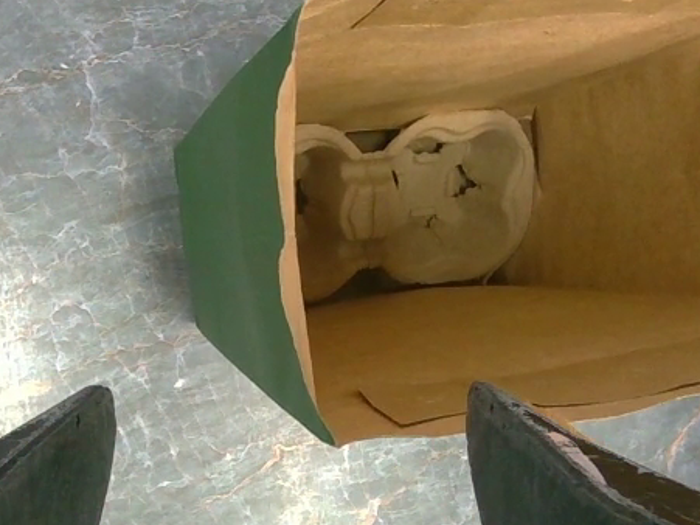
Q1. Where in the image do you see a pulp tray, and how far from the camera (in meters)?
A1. (419, 198), 0.425 m

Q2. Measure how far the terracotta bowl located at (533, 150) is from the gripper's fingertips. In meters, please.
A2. I don't see the terracotta bowl anywhere in the frame.

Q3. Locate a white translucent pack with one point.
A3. I'd need a view that shows the white translucent pack, and this one doesn't.

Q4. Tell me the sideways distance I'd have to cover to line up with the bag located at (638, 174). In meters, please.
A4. 0.177 m right

